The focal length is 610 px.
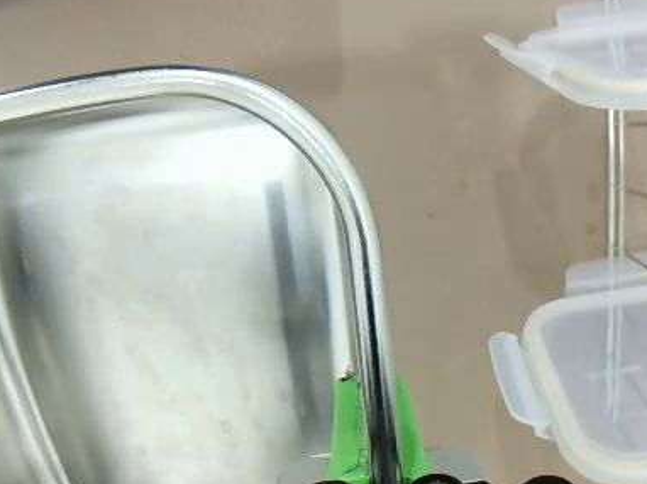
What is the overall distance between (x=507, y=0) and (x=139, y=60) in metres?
0.235

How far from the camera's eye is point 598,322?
326 millimetres

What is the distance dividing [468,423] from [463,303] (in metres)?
0.085

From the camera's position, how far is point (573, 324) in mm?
324

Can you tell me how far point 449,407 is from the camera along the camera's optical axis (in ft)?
1.285

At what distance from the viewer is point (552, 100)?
339 millimetres

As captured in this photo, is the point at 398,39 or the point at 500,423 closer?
the point at 398,39

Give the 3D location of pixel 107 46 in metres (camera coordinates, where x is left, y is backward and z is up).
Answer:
(0.149, -0.393, 0.134)

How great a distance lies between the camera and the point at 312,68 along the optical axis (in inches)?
14.44

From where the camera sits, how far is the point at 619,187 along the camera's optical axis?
338 mm

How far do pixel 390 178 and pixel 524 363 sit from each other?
0.458ft

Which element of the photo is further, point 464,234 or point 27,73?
point 27,73

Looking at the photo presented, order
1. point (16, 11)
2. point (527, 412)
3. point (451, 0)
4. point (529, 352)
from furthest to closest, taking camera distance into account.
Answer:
point (16, 11) > point (451, 0) > point (529, 352) > point (527, 412)

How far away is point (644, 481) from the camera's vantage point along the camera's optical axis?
21.3 centimetres

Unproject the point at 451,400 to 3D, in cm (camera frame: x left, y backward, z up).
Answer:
(-8.3, -39.0, -10.4)

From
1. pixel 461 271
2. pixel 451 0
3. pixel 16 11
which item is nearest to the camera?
pixel 451 0

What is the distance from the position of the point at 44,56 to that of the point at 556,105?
0.349 m

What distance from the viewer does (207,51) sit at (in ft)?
1.240

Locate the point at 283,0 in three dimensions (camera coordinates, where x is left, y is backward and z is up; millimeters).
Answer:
(27, -362, 149)

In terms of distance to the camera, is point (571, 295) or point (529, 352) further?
point (571, 295)

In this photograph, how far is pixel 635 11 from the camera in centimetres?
31.2

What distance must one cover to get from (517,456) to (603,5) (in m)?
0.298

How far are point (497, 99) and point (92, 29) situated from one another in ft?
0.899
